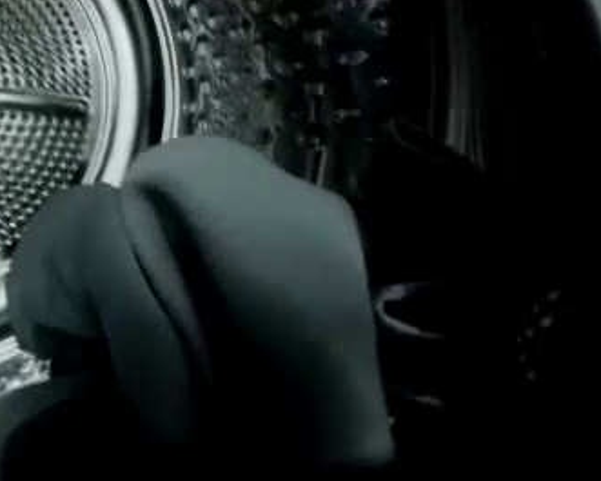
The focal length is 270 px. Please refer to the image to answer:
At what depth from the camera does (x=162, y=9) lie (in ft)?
0.815

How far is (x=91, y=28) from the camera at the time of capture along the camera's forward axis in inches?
8.19

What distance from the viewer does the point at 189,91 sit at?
306 millimetres

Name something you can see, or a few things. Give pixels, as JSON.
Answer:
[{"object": "dark grey garment", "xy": [216, 289]}]

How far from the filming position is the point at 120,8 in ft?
0.704

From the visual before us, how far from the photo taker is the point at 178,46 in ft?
0.911

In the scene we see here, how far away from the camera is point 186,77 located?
0.983ft
